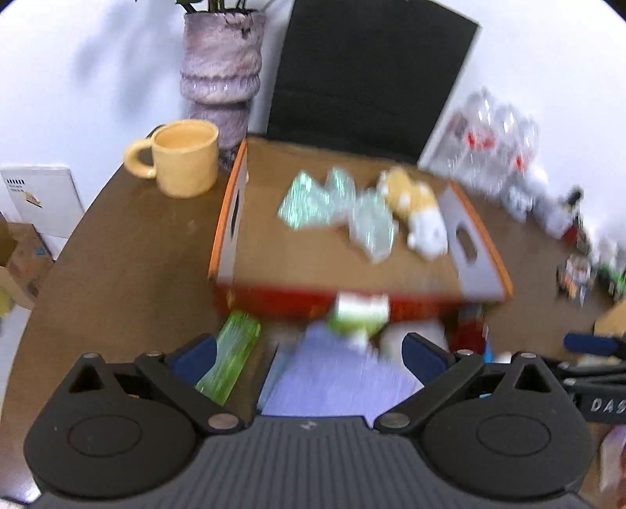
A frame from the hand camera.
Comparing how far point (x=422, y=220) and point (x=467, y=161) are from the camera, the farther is point (x=467, y=161).
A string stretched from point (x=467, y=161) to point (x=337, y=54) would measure 36.1 centimeters.
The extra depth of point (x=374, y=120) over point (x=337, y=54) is 7.7 centimeters.
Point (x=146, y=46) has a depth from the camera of 37.2 centimeters.
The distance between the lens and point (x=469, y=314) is 28.5 centimeters.
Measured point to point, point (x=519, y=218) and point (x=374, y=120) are 45.0 centimeters apart.
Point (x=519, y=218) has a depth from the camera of 56.6 centimeters.
